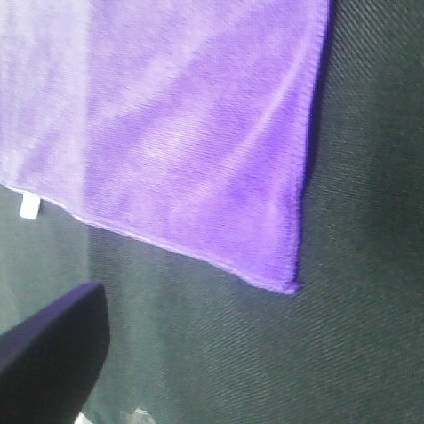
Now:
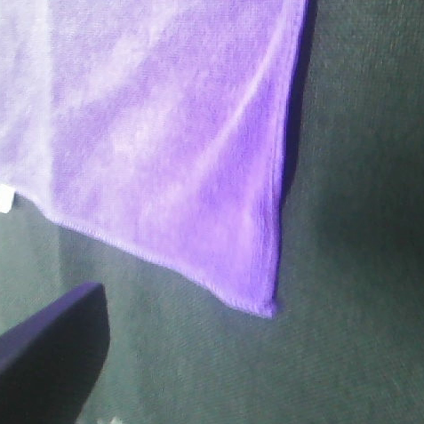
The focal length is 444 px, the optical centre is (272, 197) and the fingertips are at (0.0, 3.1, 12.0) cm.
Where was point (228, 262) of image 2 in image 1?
[254, 248]
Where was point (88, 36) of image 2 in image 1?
[124, 56]
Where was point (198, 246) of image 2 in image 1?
[225, 236]
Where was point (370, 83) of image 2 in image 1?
[381, 90]
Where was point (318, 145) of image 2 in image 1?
[336, 143]
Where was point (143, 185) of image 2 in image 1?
[174, 185]
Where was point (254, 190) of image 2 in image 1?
[279, 184]
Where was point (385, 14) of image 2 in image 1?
[392, 36]
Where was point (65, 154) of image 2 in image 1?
[98, 161]
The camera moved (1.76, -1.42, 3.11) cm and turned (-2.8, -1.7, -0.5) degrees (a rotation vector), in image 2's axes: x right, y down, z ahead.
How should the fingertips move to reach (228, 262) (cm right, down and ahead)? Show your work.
Same point in image 1: (254, 248)
Lens distortion: small
Without the rotation = (254, 248) rotated by (2.8, 1.7, 0.5) degrees = (267, 226)
Disparity in x = 267 - 228 = 39 px
Pixels from centre = 267 - 272 = -5 px
Depth = (focal length * move right - pixels from centre * move ahead) / disparity = (444 * 1.76 - (-5) * 3.11) / 39 = (781.44 - (-15.55)) / 39 = 796.99 / 39 = 20.4 cm
Right of the camera = (x - centre x) * depth / focal length = (228 - 272) * 20.4 / 444 = -2.0 cm
Down from the camera = (y - centre y) * depth / focal length = (262 - 197) * 20.4 / 444 = 3.0 cm
From the fingertips = (right, down, depth) - fingertips = (-2.0, 3.0, 20.4) - (0.0, 3.1, 12.0) = (-2.0, -0.1, 8.4) cm
Between the fingers? no
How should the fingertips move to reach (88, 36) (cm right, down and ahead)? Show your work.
Same point in image 1: (124, 56)
Lens distortion: small
Without the rotation = (124, 56) rotated by (2.8, 1.7, 0.5) degrees = (137, 32)
Disparity in x = 137 - 88 = 49 px
Pixels from centre = 137 - 272 = -135 px
Depth = (focal length * move right - pixels from centre * move ahead) / disparity = (444 * 1.76 - (-135) * 3.11) / 49 = (781.44 - (-419.85)) / 49 = 1201.29 / 49 = 24.5 cm
Right of the camera ~ -10.0 cm
Down from the camera ~ -8.8 cm
From the fingertips = (right, down, depth) - fingertips = (-10.0, -8.8, 24.5) - (0.0, 3.1, 12.0) = (-10.0, -11.9, 12.5) cm
Between the fingers? no
